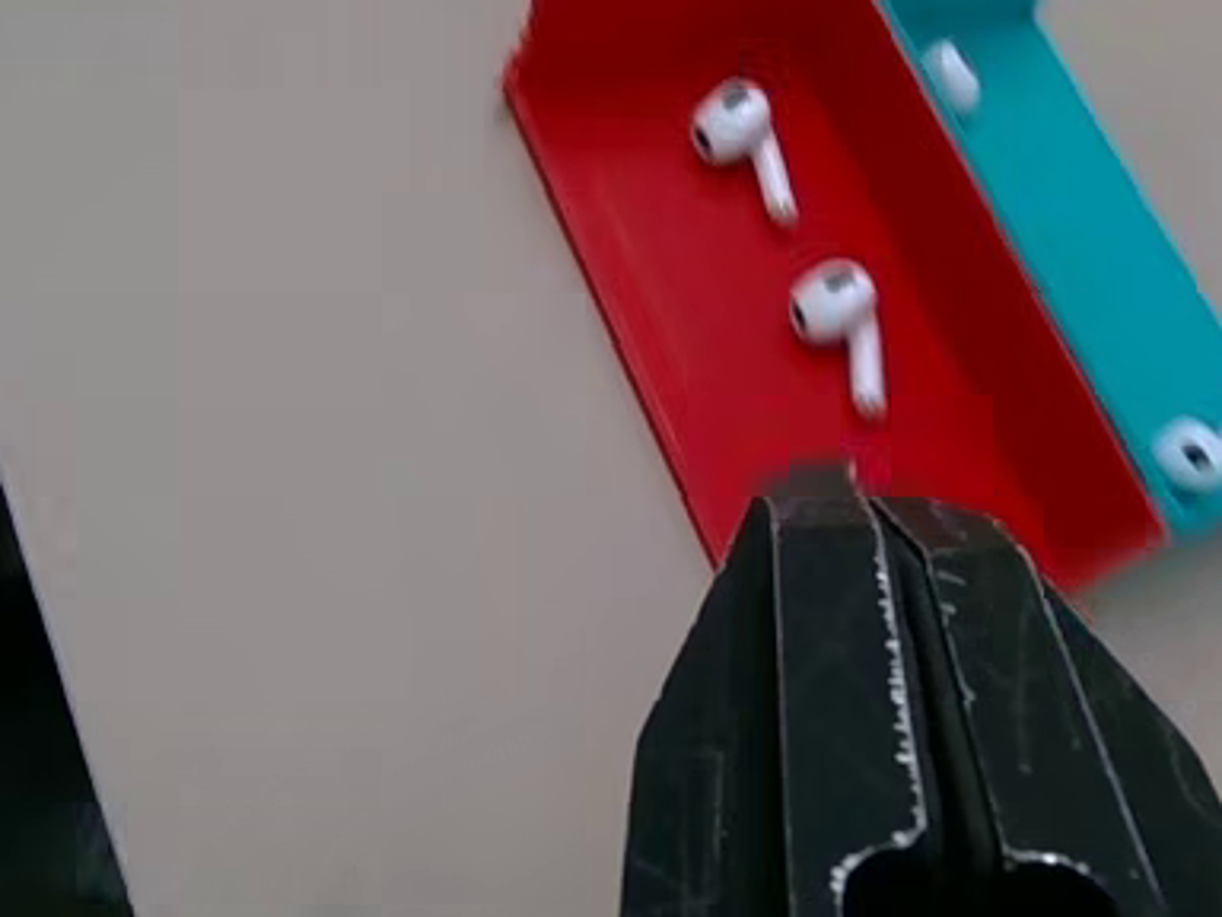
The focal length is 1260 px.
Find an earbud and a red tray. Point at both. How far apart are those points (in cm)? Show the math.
Earbud: at (835, 300), depth ≈ 25.3 cm
Red tray: at (997, 428), depth ≈ 26.3 cm
Difference across the image ≈ 4.3 cm
Depth difference = 26.3 - 25.3 = 1.0 cm
Straight-line distance = √(difference across the image² + depth difference²) = √(4.3² + 1.0²) = 4.4 cm
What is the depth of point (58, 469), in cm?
20.1
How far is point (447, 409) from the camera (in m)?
0.23
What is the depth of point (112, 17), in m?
0.24
